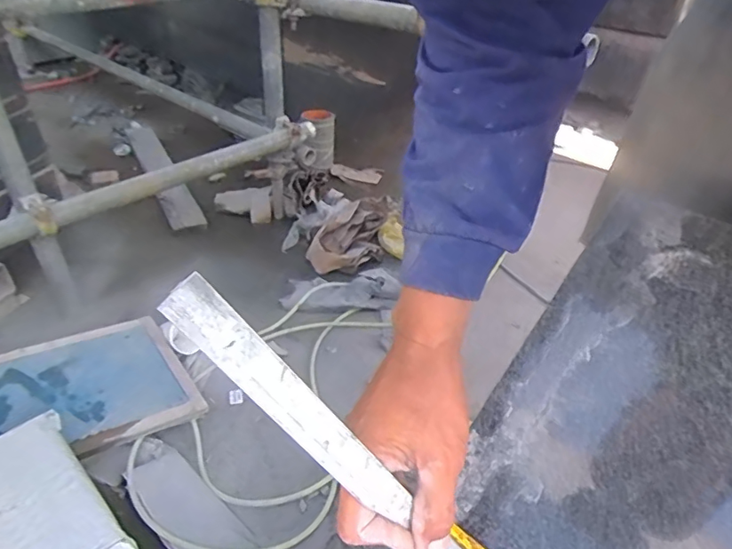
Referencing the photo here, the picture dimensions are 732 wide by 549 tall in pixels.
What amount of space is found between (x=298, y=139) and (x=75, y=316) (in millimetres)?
707

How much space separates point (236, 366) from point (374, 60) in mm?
1790

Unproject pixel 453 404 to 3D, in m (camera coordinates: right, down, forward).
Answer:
(0.055, 0.082, 0.340)

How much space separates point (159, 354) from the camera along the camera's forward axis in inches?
42.21

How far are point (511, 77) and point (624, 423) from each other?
0.814 ft

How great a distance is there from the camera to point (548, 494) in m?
0.380

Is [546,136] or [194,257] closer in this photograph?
[546,136]

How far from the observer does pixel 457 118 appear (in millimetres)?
339

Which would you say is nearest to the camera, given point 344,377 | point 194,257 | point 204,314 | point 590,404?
point 204,314

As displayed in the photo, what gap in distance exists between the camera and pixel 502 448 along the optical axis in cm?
40.5

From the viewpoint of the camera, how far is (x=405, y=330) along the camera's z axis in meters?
0.357

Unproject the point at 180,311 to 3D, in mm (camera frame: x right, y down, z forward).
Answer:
(-88, 17, 250)

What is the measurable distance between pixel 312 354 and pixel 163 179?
20.22 inches

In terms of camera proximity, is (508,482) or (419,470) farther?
(508,482)

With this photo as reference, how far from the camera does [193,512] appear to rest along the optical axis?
2.642 ft

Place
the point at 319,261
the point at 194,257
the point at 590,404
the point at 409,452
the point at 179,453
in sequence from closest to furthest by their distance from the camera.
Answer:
the point at 409,452
the point at 590,404
the point at 179,453
the point at 319,261
the point at 194,257

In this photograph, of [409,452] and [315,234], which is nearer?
[409,452]

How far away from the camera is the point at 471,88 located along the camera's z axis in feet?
1.088

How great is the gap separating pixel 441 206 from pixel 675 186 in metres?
0.260

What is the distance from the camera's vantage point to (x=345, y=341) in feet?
3.855

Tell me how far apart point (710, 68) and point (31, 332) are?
131.6cm

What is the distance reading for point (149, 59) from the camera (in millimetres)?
2518

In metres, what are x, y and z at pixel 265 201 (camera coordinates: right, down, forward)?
(-0.301, -0.219, 1.584)
